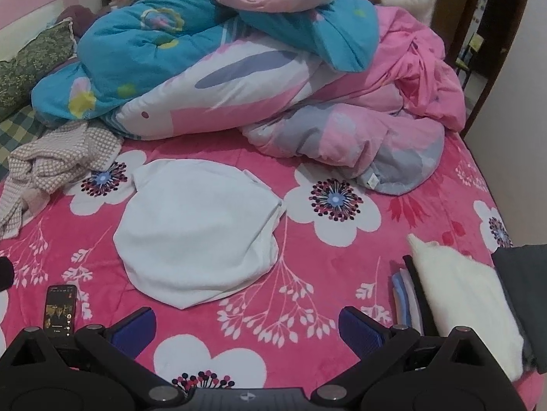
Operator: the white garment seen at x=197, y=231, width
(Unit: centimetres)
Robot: My estimate is 30 centimetres.
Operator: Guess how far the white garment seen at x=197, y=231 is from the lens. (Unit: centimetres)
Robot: Maybe 51 centimetres.
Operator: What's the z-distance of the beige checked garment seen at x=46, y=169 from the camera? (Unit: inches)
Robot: It's roughly 22 inches from the lens.
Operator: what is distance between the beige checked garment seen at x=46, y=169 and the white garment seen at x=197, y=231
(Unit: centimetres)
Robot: Straight line: 42 centimetres.
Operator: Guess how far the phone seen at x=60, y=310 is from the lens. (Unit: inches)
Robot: Estimated at 18 inches.
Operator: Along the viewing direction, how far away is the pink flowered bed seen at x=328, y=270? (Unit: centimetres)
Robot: Around 55 centimetres.
